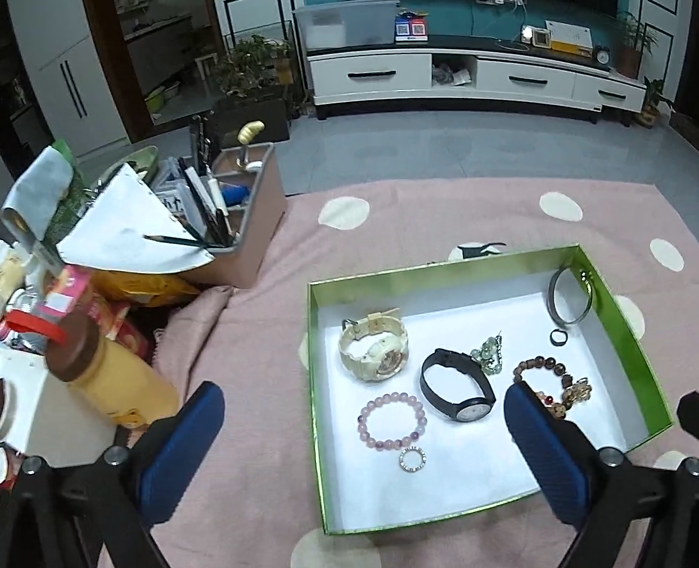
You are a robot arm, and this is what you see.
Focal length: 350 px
> In terms of depth, which comes first from the camera: the point at <465, 437> or the point at <483, 67>?
the point at <465, 437>
> Is the point at <355, 379> located more distant from the camera compared to the point at <504, 157>?
no
> How much distance separates the camera from the point at <443, 330>?
33.4 cm
> The point at <141, 283> and the point at <625, 154>: which of them is farther from the lens?
the point at <625, 154>
